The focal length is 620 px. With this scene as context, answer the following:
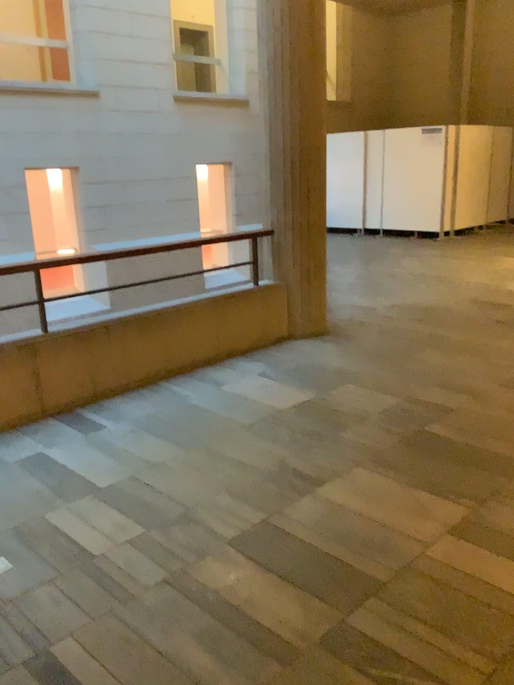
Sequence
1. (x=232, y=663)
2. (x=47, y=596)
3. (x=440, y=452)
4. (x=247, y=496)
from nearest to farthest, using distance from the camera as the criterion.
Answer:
(x=232, y=663)
(x=47, y=596)
(x=247, y=496)
(x=440, y=452)

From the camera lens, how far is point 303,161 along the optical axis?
4935 millimetres

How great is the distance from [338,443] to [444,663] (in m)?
1.54

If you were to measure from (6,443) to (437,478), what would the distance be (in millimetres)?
2307

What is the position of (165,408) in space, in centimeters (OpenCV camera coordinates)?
(-57, 41, 388)

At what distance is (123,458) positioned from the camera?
10.7ft

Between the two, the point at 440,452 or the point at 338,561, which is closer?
the point at 338,561

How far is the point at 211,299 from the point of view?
188 inches

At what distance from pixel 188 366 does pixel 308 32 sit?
2.72 meters

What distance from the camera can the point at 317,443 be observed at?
334 centimetres

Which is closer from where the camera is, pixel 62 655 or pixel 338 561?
pixel 62 655

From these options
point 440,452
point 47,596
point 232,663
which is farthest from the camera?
point 440,452

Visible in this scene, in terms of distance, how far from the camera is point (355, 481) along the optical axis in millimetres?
2930

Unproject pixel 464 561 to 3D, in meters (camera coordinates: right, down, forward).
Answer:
(0.77, 0.81, 2.32)

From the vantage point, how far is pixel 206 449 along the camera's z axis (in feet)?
10.9

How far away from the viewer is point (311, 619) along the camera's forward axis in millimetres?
2063

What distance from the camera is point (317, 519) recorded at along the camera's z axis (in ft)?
8.61

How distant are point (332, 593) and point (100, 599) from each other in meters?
0.81

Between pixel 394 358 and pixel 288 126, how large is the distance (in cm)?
201

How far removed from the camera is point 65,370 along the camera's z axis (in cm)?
391

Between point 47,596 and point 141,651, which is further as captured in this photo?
point 47,596

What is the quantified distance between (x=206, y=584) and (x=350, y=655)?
58 cm

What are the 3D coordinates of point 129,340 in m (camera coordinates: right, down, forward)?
(-0.86, -0.01, 4.24)
